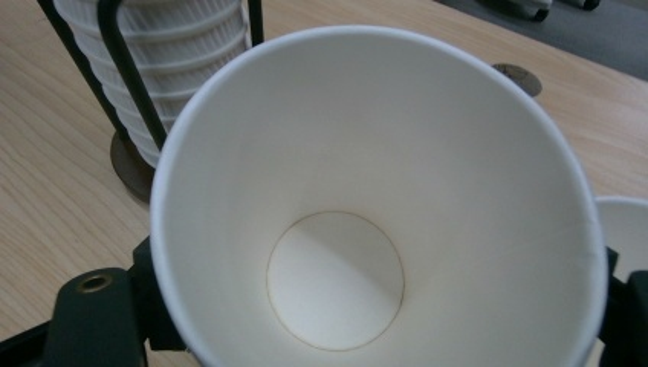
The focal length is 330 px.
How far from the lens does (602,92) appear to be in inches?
11.69

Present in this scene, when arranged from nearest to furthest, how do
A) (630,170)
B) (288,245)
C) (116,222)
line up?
1. (288,245)
2. (116,222)
3. (630,170)

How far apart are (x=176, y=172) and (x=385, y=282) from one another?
0.286 feet

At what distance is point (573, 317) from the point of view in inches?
2.27

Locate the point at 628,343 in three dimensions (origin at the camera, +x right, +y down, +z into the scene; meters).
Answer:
(0.055, 0.029, 0.060)

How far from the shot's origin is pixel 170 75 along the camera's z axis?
0.476ft

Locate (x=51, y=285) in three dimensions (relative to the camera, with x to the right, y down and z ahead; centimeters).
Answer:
(-14.0, 5.2, 16.9)

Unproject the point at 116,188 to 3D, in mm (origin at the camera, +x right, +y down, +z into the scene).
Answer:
(-129, 4, 206)

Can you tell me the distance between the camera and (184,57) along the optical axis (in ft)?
0.462

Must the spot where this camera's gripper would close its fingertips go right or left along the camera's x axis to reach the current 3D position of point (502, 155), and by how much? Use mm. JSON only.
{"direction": "right", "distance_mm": 32}

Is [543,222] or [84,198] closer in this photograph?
[543,222]

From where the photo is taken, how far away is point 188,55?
141 mm

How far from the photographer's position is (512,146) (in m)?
0.074

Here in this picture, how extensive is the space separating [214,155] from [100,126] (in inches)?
8.44

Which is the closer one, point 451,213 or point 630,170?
point 451,213

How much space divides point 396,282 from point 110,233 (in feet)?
0.533

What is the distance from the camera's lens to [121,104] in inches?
6.17

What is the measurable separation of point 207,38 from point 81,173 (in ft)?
0.448

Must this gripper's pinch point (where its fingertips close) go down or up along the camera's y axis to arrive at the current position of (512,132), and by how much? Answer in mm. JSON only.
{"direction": "up", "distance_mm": 18}

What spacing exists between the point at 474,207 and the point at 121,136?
21.2 cm

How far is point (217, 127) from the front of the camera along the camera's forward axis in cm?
7.0

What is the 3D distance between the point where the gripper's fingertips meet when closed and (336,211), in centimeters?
2.1

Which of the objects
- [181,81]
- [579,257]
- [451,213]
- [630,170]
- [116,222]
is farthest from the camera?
[630,170]

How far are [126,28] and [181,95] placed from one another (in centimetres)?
3.5

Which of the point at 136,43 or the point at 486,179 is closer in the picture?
the point at 486,179

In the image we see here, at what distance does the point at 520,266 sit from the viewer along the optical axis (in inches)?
2.87

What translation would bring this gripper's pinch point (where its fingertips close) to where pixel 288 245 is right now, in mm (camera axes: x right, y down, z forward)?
(-22, 17, 13)
